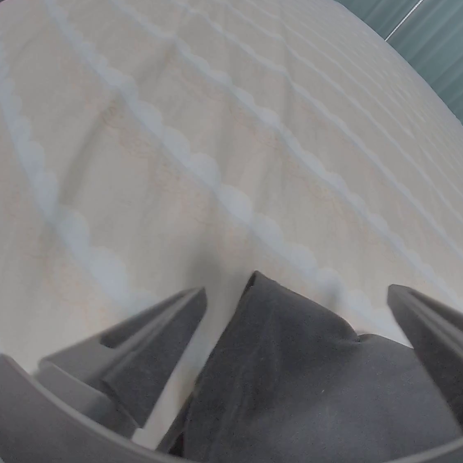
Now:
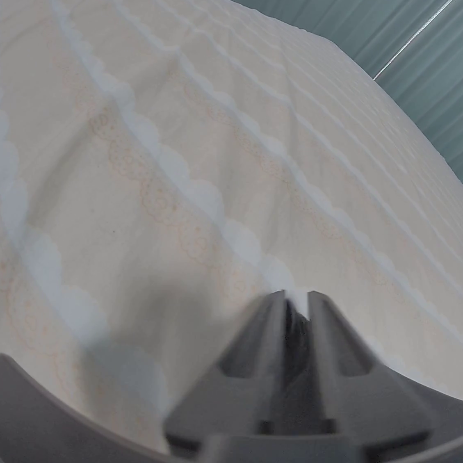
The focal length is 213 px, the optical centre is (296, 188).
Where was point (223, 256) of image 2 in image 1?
[220, 216]
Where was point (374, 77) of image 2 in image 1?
[386, 37]
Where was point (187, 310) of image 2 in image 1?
[190, 260]
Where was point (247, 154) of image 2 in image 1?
[242, 127]
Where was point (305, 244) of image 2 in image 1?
[295, 204]
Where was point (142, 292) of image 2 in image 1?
[154, 247]
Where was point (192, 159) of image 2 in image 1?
[191, 135]
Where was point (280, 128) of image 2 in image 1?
[276, 99]
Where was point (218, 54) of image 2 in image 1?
[214, 32]
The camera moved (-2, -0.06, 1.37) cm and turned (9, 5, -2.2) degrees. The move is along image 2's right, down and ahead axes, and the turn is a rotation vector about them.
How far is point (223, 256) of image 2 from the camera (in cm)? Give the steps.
Same point in image 1: (220, 216)
Lens distortion: too large to triangulate
Estimated depth ≈ 9.8 cm
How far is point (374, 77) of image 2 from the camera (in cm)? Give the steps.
Same point in image 1: (386, 37)
Lens distortion: too large to triangulate
Estimated depth ≈ 130.7 cm
